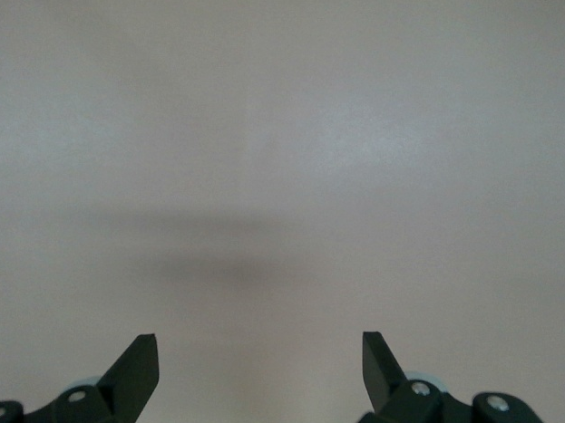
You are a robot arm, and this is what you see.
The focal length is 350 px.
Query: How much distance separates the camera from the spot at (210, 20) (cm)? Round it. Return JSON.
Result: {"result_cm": 56}
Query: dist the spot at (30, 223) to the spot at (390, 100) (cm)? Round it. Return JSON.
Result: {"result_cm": 66}
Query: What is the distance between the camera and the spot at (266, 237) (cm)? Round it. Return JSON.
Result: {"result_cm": 60}
